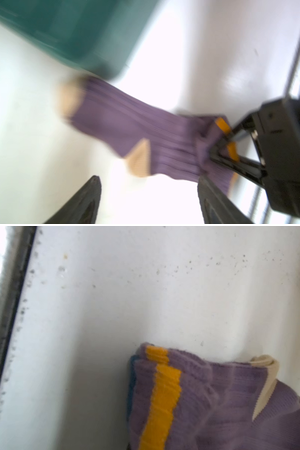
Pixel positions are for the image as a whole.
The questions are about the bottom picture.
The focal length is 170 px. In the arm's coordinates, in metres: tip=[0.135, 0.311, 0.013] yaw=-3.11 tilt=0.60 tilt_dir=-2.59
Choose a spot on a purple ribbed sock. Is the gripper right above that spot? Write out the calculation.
Purple ribbed sock: pixel (241, 417)
Spot straight below the gripper: (141, 431)
Gap right in the image ≈ 0.076 m
Gap up in the image ≈ -0.007 m, ignoring height (the point only appears above the landing spot because of the viewpoint)
Image right, in the arm's axes = (cos(yaw), sin(yaw)) = (cos(-3.11), sin(-3.11)) = (-1.000, -0.032)
Image up, in the arm's axes = (-sin(yaw), cos(yaw)) = (0.032, -1.000)
Move = gap right × image right + gap up × image up = 0.076 × (-1.000, -0.032) + (-0.007) × (0.032, -1.000) = (-0.076, 0.005) m
Goal = tip + move = (0.135, 0.311) + (-0.076, 0.005) = (0.059, 0.316) m
Length of the move = √((-0.076)² + 0.005²) = 0.076 m
Lined up (within 0.02 m)? 0.076 ≥ 0.02, so no
